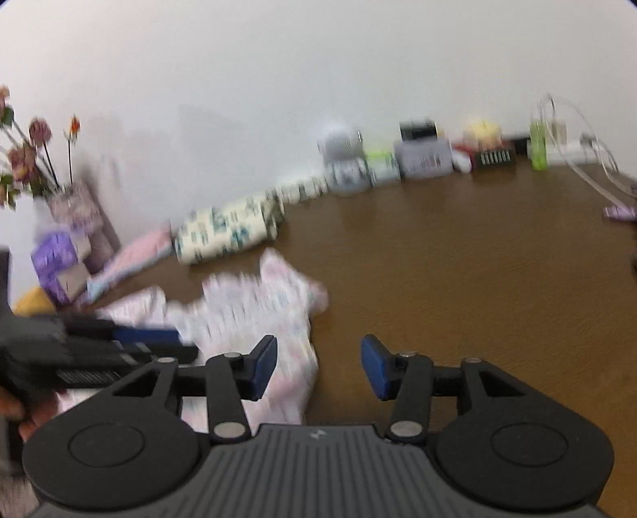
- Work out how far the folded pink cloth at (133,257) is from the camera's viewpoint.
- 553 mm from the camera.
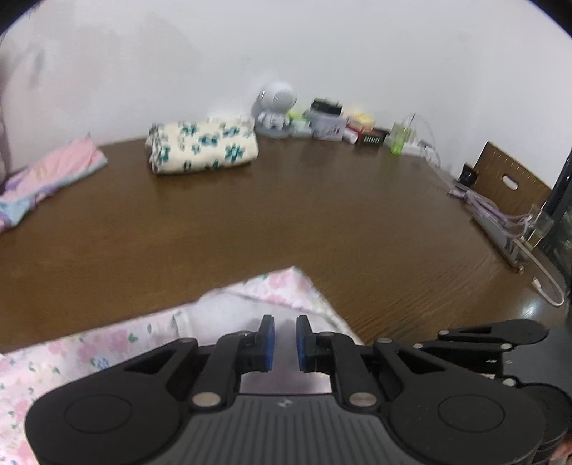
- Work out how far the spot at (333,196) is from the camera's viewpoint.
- 396 mm from the camera.
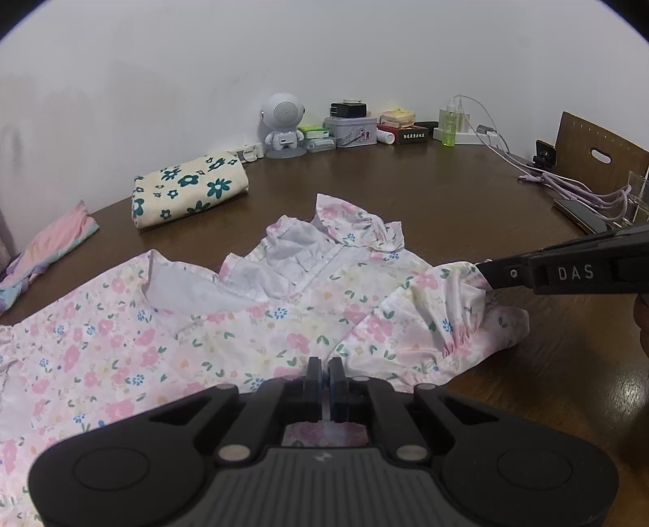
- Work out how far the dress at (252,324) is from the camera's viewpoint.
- 205 mm from the camera.
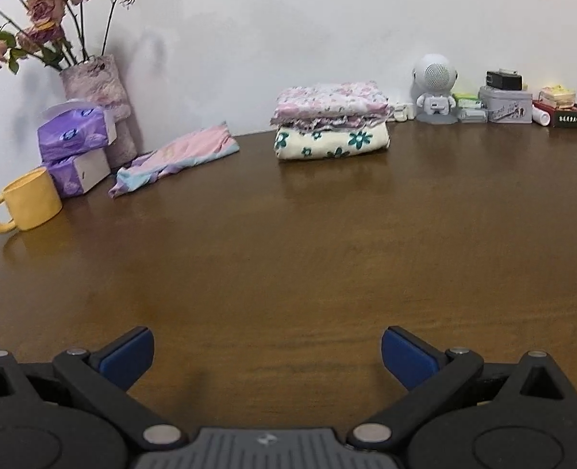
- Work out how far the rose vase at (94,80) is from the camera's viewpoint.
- 593 mm from the camera.
